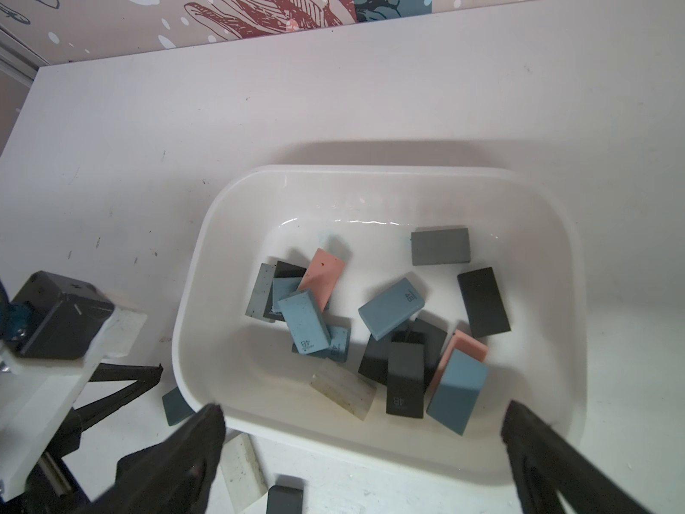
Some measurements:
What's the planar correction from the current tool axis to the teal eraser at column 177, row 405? 16 cm to the left and 13 cm down
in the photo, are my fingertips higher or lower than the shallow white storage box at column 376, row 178 lower
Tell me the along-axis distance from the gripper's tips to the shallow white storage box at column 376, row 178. around 14 cm
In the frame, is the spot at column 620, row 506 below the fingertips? yes
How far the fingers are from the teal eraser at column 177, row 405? around 23 cm
